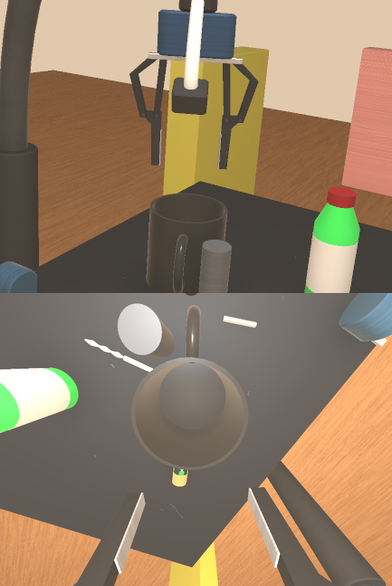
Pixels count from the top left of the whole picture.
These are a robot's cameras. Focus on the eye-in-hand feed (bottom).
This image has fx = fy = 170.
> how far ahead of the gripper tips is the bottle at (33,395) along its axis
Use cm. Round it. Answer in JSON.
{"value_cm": 7}
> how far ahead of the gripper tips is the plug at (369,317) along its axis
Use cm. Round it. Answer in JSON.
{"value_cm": 9}
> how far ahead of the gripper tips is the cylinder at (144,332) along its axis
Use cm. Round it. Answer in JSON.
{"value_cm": 5}
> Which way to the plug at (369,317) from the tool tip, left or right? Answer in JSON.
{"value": "right"}
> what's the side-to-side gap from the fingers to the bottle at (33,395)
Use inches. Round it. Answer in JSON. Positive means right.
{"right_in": -6}
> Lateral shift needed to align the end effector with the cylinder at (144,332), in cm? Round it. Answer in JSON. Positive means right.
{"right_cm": -3}
